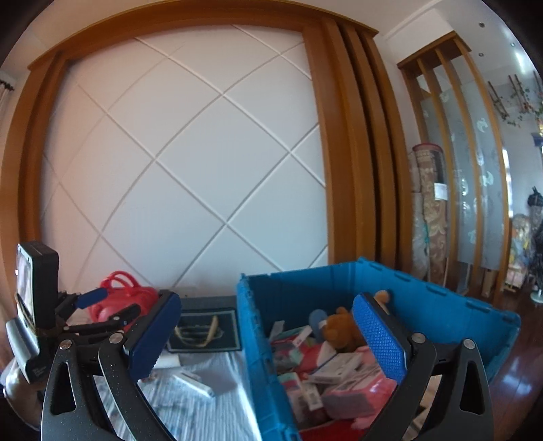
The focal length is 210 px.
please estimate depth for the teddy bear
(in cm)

42.5 cm.

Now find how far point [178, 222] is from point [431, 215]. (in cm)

128.2 cm.

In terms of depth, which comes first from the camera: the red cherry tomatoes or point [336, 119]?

I can't spot any red cherry tomatoes.

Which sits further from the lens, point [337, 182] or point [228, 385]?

Point [337, 182].

